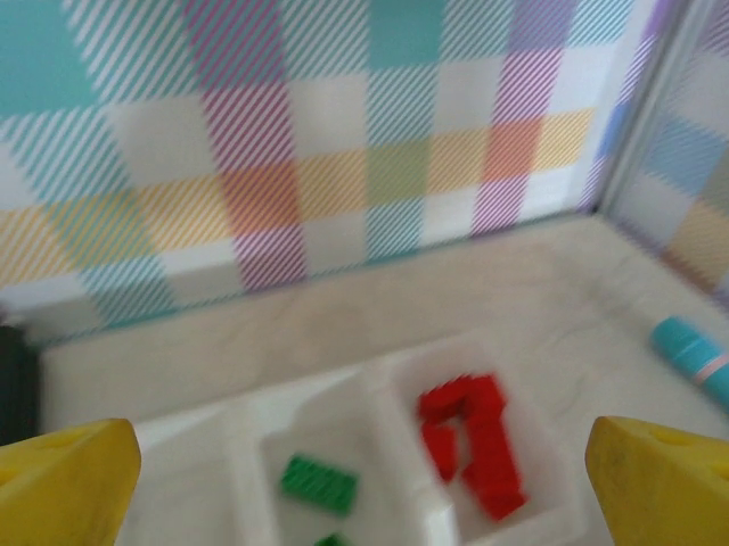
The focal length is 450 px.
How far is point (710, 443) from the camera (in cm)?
7.6
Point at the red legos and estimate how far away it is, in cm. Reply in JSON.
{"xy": [472, 438], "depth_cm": 39.1}
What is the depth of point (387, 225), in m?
0.623
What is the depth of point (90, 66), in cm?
38.2
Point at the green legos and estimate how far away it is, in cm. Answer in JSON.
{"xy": [319, 480], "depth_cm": 38.3}
